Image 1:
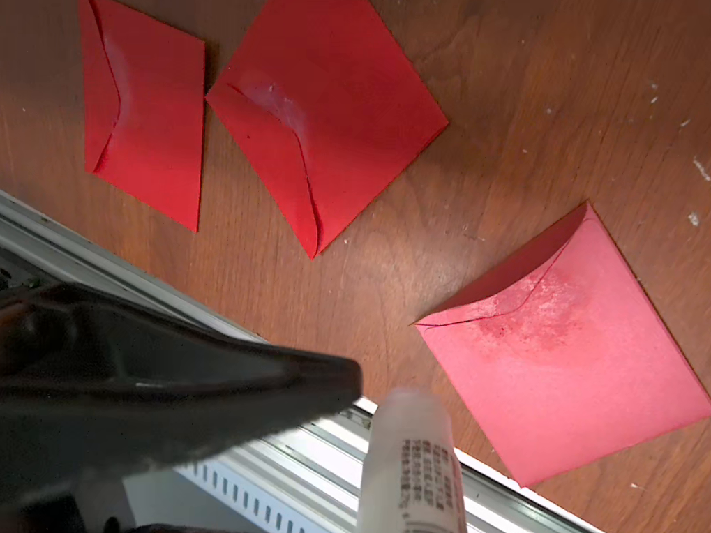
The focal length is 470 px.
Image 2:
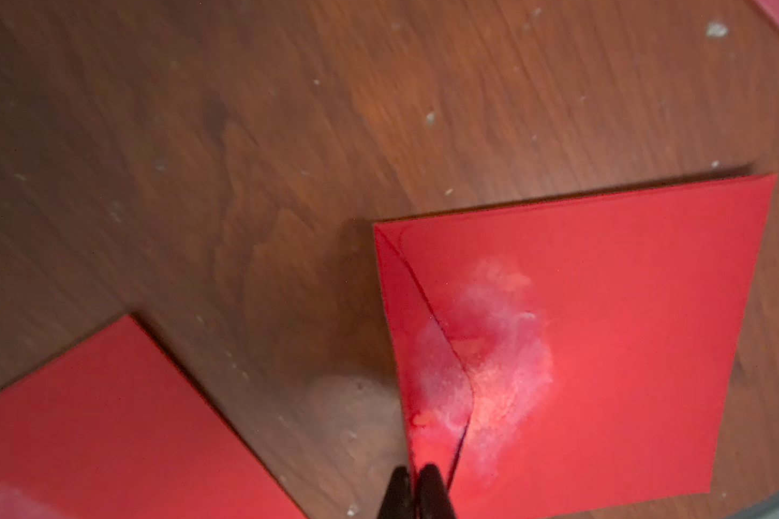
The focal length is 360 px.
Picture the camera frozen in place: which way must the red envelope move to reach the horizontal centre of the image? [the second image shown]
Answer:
Left.
